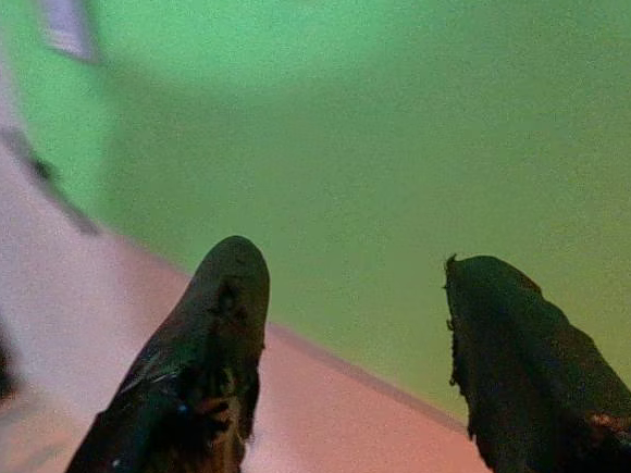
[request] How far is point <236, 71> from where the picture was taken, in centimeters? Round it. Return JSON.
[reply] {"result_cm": 24}
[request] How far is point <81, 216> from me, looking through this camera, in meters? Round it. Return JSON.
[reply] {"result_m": 0.42}
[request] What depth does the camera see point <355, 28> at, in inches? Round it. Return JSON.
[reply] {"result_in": 8}
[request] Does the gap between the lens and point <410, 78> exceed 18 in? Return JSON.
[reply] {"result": false}
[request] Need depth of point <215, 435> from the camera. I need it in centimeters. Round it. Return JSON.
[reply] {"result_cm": 6}
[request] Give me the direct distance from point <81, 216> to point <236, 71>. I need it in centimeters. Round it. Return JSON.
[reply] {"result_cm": 27}
